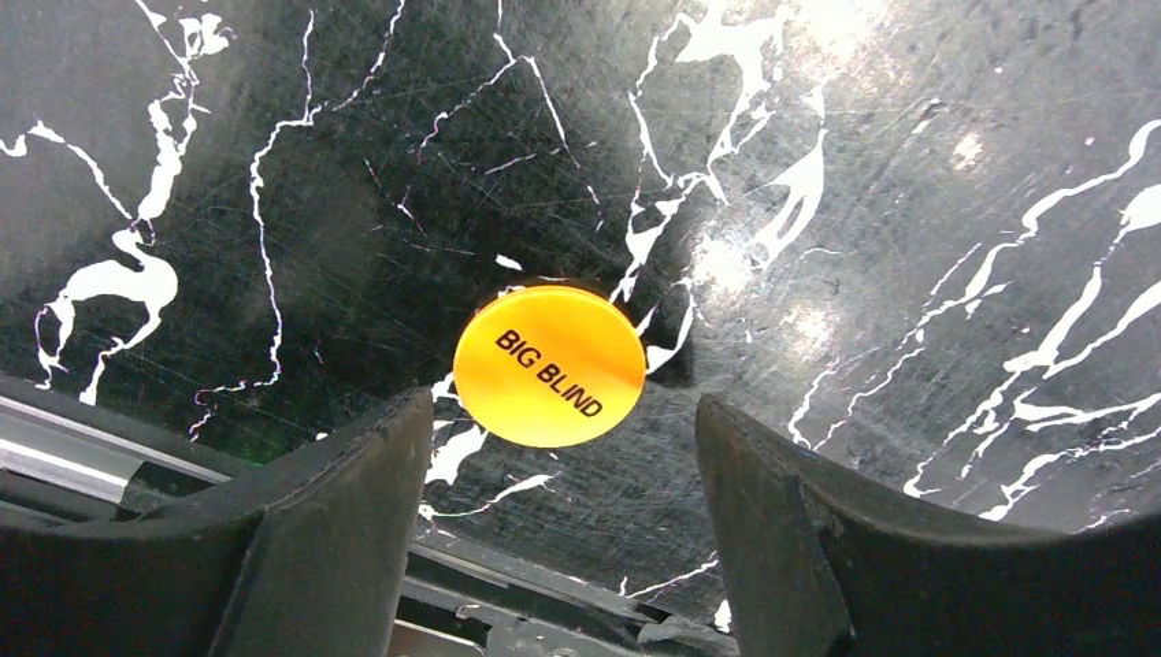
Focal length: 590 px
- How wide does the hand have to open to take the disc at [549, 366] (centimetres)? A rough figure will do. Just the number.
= 5
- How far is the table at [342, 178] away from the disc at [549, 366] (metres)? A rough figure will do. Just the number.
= 0.06
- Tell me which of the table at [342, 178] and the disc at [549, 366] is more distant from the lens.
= disc
